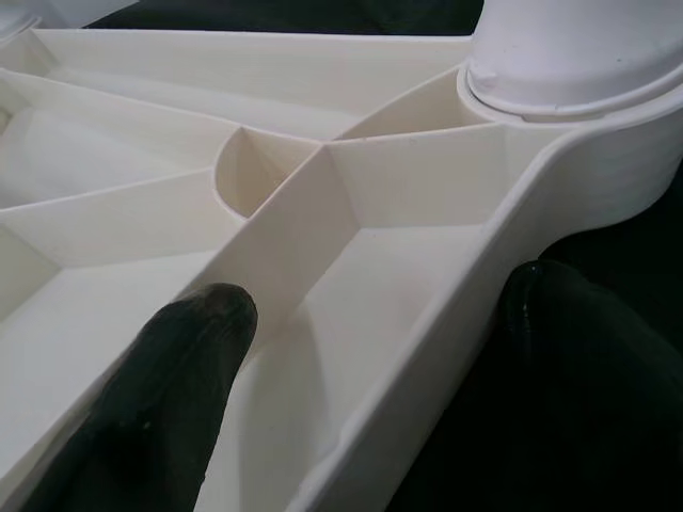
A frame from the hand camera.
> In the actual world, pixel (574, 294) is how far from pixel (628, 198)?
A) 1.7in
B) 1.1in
A
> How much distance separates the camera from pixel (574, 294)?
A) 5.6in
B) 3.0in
B
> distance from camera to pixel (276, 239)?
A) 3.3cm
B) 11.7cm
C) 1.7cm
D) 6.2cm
B
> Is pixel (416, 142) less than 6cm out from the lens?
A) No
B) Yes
A
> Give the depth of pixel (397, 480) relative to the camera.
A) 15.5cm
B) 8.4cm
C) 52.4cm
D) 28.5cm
B
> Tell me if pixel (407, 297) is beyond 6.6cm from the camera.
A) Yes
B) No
A
